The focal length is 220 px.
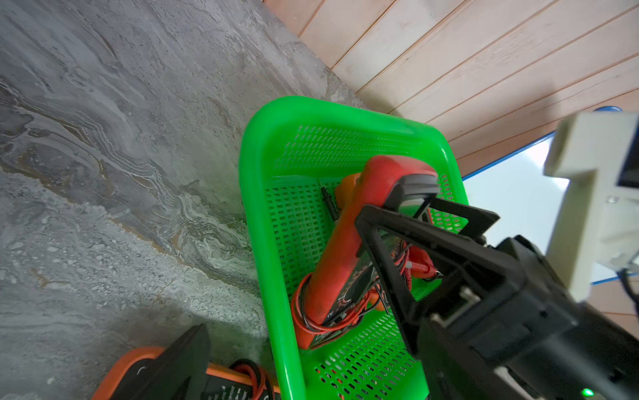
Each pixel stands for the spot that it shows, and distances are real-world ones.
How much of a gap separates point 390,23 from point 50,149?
39.2cm

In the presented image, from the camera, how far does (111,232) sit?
0.168 metres

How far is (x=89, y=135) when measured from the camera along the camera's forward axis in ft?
0.564

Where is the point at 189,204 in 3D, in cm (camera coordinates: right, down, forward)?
(-11.4, 0.0, 20.4)

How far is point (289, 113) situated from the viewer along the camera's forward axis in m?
0.174

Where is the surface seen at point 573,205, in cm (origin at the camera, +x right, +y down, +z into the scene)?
(13.4, 0.1, 11.5)

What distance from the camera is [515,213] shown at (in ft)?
1.245

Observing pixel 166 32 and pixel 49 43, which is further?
pixel 166 32

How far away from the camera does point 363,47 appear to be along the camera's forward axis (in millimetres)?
349

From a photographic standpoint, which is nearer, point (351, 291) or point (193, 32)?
point (351, 291)

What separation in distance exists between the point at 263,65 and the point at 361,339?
13.41 inches

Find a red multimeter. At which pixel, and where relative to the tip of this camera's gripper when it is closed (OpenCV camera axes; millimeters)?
(346, 243), offset (24, -24, 70)

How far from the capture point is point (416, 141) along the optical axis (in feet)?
1.050

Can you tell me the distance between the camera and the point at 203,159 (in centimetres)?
22.0

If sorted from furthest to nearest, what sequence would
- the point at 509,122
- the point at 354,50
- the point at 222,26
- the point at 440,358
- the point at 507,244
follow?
the point at 509,122
the point at 354,50
the point at 222,26
the point at 507,244
the point at 440,358

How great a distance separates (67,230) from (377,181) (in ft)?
0.709

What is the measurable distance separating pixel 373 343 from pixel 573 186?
0.744 ft

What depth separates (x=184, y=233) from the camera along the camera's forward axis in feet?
0.648
